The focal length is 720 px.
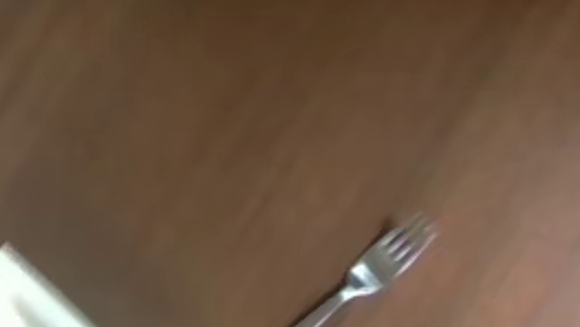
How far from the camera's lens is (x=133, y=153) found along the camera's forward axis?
53.9cm

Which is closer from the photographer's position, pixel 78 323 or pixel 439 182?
pixel 78 323

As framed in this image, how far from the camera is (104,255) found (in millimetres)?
524

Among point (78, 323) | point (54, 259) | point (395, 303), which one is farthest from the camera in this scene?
point (54, 259)

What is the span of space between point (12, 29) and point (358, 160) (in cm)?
30.7

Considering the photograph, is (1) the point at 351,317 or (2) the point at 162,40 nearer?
(1) the point at 351,317

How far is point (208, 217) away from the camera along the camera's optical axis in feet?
1.712

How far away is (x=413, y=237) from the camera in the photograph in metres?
0.502

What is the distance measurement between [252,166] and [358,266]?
0.103m

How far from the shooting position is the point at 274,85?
21.22 inches

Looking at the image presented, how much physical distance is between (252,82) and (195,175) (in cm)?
8.2

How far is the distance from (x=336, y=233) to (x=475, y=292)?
0.324 ft

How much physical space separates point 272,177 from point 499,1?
0.211 meters

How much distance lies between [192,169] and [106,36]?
0.443 feet

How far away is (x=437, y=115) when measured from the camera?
51.9 cm

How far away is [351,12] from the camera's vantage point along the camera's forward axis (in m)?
0.545

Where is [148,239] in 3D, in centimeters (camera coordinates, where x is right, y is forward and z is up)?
(-10.4, 52.3, -5.6)

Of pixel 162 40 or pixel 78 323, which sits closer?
pixel 78 323

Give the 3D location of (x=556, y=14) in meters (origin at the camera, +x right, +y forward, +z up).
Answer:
(0.190, 0.526, 0.107)

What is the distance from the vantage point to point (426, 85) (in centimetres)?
52.6

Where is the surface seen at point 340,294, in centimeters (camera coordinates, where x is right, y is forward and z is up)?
(3.3, 49.8, -8.9)

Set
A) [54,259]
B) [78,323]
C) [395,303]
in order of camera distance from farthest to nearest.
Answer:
[54,259], [395,303], [78,323]

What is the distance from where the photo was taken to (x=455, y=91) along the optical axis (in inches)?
20.57
